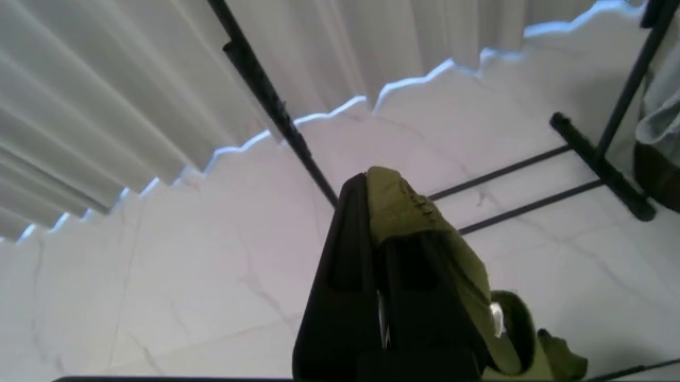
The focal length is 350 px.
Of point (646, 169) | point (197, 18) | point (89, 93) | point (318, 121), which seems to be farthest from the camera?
point (318, 121)

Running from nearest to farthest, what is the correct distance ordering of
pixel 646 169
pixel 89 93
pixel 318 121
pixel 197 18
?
pixel 646 169, pixel 197 18, pixel 89 93, pixel 318 121

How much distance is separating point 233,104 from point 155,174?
1.583ft

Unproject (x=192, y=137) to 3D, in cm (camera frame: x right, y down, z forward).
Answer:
(-61.9, -23.7, 145.2)

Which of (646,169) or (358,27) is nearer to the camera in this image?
(646,169)

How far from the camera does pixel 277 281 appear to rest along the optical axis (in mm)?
1119

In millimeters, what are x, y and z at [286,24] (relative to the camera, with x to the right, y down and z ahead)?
(-178, -571, 1158)

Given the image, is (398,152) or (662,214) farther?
(398,152)

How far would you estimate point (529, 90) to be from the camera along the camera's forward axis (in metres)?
1.219

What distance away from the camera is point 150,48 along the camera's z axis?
1114mm

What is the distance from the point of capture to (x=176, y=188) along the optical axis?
1.534m

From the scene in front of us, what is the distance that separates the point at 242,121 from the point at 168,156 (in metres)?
0.360

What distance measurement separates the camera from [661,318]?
76.3 centimetres

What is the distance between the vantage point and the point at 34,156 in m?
1.315

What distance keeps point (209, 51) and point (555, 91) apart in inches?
46.58

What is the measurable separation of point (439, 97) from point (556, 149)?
463mm

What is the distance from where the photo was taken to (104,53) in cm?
109.7

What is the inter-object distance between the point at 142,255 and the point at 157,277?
151 millimetres

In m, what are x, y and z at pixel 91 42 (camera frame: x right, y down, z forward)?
(-0.774, -0.472, 1.063)

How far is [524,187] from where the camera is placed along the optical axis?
102.6 cm

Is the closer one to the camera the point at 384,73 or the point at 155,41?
the point at 155,41

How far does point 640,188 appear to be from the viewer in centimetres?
91.4

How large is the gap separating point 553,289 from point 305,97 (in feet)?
3.532
